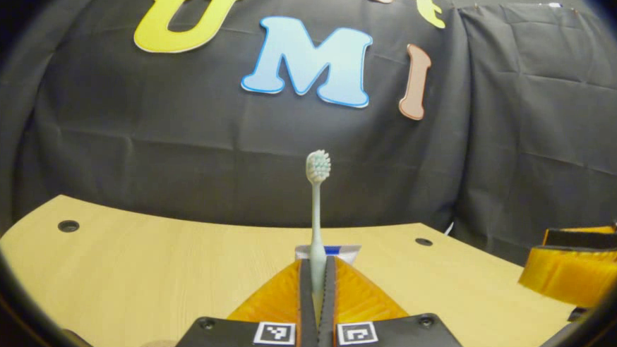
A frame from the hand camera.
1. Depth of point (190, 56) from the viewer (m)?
It's about 0.534 m away.
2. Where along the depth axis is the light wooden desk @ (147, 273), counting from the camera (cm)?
That's 27.3 cm.
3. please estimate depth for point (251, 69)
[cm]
Looks like 61.7 cm.
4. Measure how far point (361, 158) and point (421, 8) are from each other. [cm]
110.0 cm or so.
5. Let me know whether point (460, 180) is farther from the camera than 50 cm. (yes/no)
yes
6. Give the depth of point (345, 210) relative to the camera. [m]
The depth is 0.790 m.
